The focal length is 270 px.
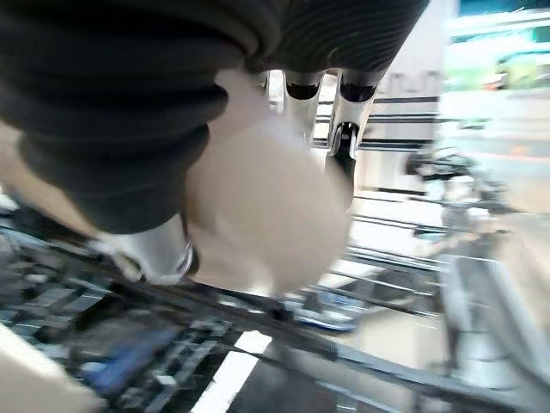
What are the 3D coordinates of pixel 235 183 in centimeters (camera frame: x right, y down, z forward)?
(-0.8, -1.1, 8.3)

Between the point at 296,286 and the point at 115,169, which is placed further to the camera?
the point at 296,286

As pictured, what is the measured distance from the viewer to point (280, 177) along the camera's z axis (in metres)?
0.084

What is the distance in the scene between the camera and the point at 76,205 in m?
0.064

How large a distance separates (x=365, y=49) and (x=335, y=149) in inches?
2.60

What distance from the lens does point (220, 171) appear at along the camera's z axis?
8.1cm

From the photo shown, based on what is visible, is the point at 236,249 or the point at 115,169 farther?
the point at 236,249

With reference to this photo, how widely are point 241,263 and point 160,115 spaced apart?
0.200 feet

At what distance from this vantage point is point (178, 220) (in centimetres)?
8.1

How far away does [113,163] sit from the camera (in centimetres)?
5.6

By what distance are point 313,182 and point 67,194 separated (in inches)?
2.58

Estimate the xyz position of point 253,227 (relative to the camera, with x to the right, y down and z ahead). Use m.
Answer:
(-0.003, 0.003, 0.091)

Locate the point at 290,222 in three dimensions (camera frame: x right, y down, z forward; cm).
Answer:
(1.0, 0.1, 9.1)

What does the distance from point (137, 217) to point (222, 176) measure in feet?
0.086

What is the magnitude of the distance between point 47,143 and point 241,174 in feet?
0.153

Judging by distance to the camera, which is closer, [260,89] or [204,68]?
[204,68]

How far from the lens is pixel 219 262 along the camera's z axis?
9.9cm

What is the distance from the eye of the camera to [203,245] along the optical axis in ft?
0.308

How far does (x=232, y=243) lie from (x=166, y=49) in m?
0.062

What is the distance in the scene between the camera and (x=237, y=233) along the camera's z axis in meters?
0.091

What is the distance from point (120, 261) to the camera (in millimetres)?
93
